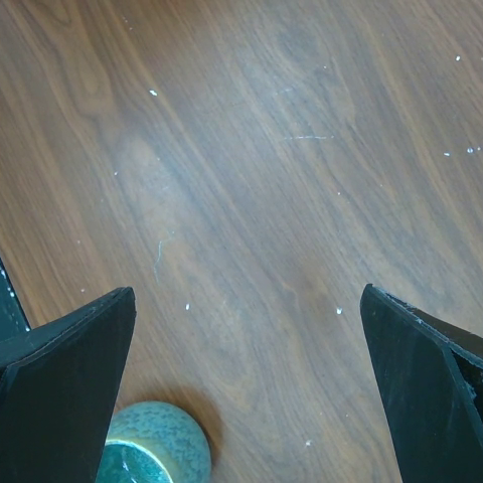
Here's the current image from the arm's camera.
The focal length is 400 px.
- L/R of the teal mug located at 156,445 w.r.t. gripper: left
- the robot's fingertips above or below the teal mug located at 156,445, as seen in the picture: above
